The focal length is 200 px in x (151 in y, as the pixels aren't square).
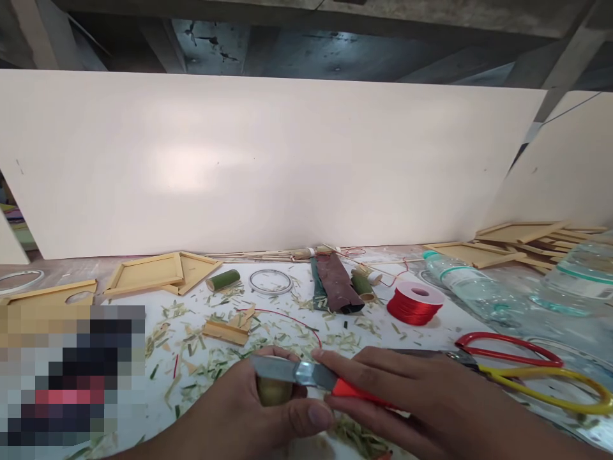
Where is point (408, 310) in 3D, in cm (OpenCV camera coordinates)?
(14.2, 15.8, 35.4)

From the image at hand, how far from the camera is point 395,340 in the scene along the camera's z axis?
12.96 inches

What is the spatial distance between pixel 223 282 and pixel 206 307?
0.215 feet

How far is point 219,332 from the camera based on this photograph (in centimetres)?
26.6

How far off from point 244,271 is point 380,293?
0.268 m

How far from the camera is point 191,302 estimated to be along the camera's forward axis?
0.310 m

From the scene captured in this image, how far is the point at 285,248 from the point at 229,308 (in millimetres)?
282

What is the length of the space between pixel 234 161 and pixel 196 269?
3.369 ft

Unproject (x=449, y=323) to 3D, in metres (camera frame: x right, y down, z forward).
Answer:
(0.211, 0.193, 0.392)

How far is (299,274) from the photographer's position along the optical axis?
17.55 inches

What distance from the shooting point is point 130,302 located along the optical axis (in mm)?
282

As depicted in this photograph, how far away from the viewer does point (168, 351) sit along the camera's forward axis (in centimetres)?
22.5

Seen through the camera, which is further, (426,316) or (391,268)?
(391,268)

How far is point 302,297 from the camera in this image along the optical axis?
377mm

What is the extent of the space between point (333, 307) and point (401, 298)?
10.1 centimetres

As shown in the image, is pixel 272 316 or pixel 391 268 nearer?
pixel 272 316

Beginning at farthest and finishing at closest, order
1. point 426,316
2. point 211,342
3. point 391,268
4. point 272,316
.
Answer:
point 391,268, point 426,316, point 272,316, point 211,342

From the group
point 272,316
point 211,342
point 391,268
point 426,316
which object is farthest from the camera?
point 391,268

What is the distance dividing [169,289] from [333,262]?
348 mm

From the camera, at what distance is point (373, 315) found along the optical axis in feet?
1.219

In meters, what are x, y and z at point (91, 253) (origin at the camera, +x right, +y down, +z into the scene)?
(-0.570, 0.084, 0.410)

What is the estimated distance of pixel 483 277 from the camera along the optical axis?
45.0 centimetres
